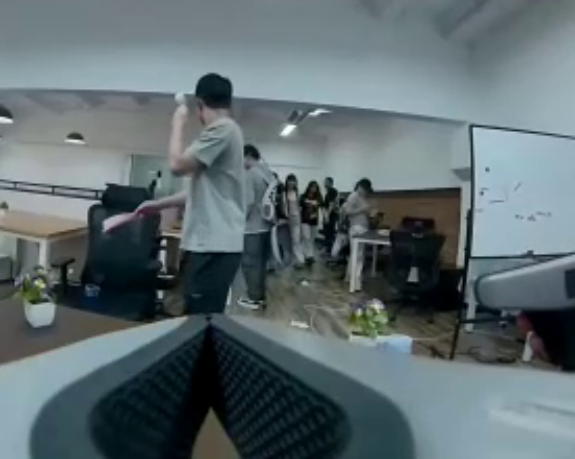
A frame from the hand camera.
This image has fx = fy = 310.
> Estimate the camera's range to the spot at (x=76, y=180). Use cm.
433.3 centimetres
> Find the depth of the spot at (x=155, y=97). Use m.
2.760 metres
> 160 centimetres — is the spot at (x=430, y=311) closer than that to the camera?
no
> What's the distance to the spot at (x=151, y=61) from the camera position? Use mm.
2629 millimetres
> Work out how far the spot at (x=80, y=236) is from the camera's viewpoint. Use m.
2.339 metres
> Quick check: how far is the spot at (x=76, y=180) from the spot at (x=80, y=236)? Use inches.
107.6 inches
